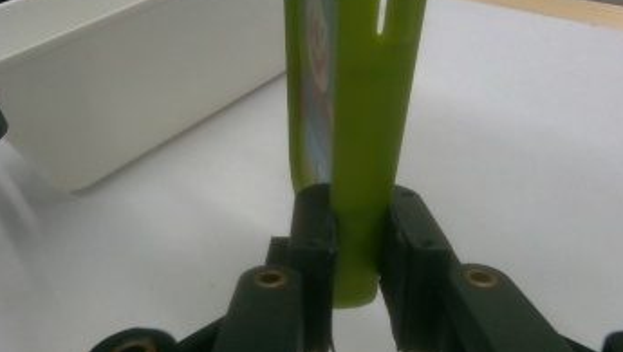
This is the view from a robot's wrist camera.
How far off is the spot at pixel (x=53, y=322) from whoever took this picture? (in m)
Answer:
0.198 m
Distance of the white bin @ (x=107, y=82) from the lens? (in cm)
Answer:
23.8 cm
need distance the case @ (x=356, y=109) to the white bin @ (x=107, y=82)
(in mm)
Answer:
214 mm
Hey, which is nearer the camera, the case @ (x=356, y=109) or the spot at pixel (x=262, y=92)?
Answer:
the case @ (x=356, y=109)
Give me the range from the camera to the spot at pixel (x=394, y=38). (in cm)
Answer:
6.7 cm
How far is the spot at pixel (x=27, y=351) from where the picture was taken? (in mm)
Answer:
189 mm
